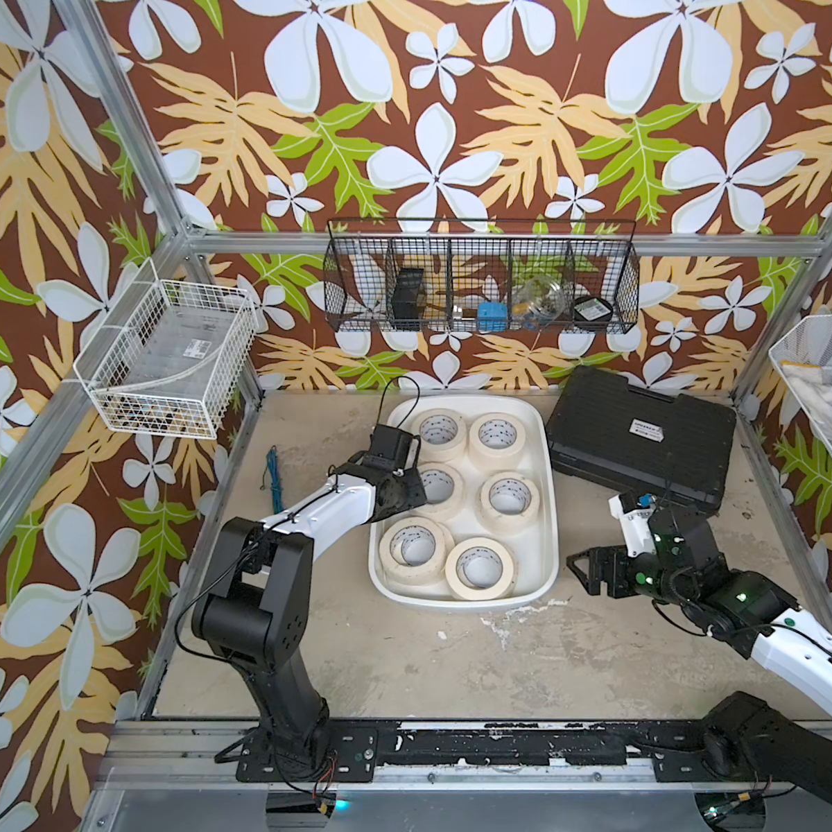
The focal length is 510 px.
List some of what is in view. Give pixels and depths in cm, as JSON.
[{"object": "black box in basket", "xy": [408, 286], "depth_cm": 101.8}, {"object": "black wire basket", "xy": [399, 285], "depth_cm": 101.5}, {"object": "blue item in basket", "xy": [493, 316], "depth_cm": 96.9}, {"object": "white wire basket", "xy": [163, 351], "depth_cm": 80.5}]
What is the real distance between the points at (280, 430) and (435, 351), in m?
0.40
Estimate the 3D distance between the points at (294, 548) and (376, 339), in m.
0.75
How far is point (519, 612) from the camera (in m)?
0.89
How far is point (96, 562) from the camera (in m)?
0.74
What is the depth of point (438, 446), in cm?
103.7
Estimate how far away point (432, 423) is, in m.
1.11
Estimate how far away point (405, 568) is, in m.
0.87
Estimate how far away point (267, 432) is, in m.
1.18
